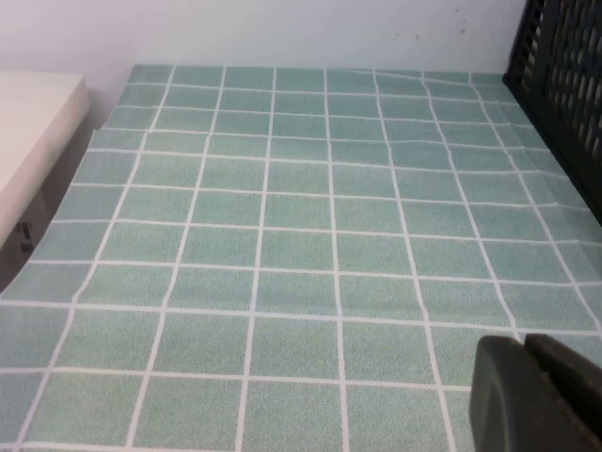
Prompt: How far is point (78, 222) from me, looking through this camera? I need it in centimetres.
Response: 38.4

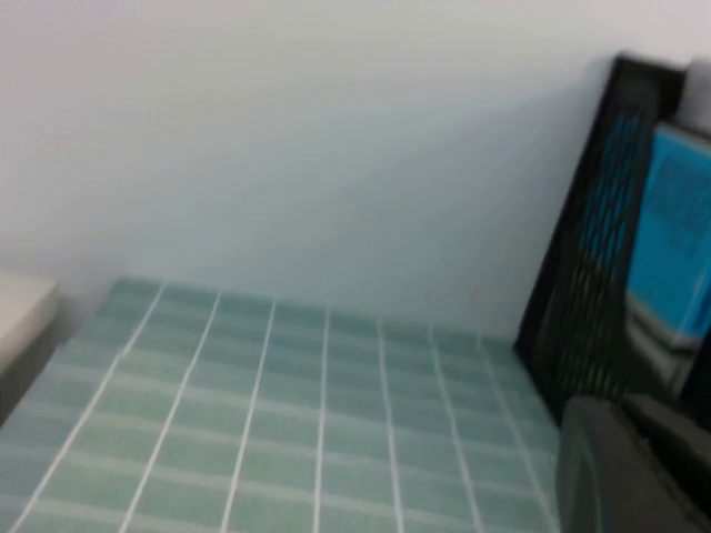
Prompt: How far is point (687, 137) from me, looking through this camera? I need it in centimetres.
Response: 44.6

